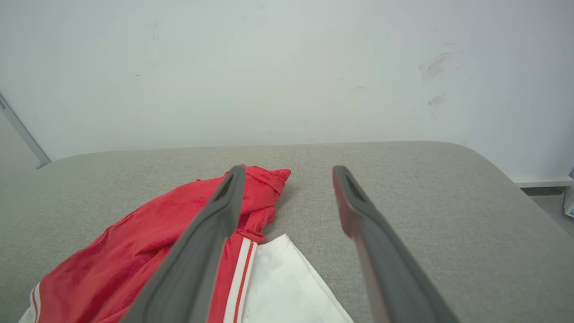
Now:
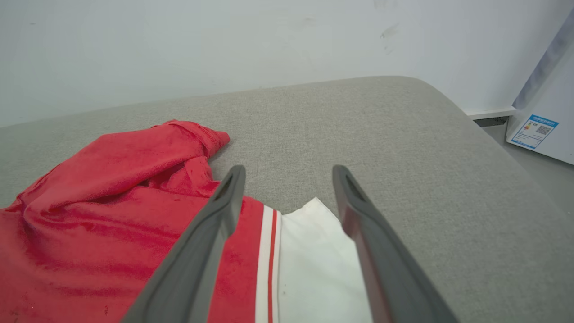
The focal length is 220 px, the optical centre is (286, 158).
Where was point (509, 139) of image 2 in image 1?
[568, 212]
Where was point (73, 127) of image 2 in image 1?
[159, 161]
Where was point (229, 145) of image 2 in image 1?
[294, 194]
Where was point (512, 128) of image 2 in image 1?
[570, 199]
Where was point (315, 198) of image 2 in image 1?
hidden
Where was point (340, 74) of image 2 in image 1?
[386, 134]
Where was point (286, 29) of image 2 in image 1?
[341, 94]
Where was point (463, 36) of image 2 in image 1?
[510, 108]
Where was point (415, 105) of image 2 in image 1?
[466, 174]
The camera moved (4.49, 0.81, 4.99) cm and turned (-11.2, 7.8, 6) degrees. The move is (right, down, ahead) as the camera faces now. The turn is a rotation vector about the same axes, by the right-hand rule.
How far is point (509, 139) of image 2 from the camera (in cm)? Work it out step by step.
Same point in image 1: (568, 212)
Lens distortion: too large to triangulate
Depth ≈ 69.9 cm
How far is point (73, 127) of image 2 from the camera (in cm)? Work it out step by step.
Same point in image 1: (159, 161)
Lens distortion: too large to triangulate
Depth ≈ 39.5 cm
